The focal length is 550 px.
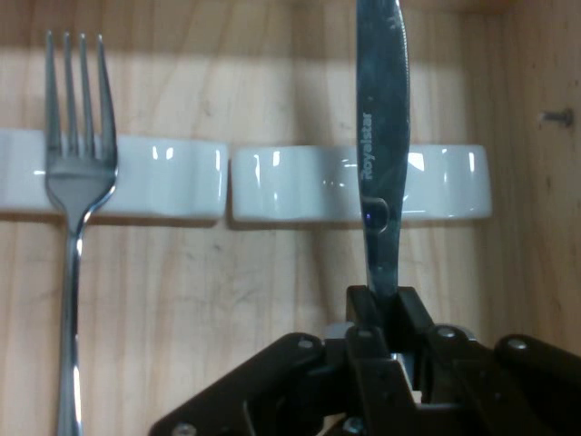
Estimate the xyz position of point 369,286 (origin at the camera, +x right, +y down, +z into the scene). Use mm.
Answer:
(25, 22, 176)

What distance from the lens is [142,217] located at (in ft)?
0.775

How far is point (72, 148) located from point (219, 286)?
82 millimetres

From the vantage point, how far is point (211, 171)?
23.3cm

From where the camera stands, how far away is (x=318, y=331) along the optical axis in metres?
0.237

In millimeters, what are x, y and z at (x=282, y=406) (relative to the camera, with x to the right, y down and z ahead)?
(-2, 42, 121)

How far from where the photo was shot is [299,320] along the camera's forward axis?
23.7 cm

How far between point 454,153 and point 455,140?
0.015m

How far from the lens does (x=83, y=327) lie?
225 millimetres

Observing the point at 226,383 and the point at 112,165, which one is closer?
the point at 226,383

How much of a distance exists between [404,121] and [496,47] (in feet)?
0.436

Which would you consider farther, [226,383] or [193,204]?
[193,204]

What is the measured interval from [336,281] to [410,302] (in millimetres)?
80

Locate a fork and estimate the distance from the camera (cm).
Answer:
(79, 182), 22.2 cm

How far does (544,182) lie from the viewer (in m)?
0.236

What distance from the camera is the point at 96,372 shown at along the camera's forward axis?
0.731ft

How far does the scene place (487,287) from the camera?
0.249m

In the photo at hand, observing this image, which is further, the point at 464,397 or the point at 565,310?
the point at 565,310

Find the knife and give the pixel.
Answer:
(380, 136)
